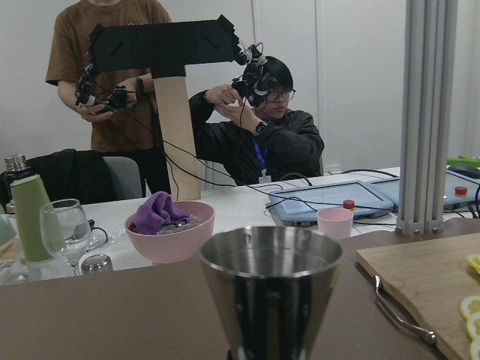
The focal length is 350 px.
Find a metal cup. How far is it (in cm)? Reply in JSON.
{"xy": [250, 284], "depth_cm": 14.1}
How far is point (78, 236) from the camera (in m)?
0.587
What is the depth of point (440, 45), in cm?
49.5
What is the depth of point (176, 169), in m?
1.122
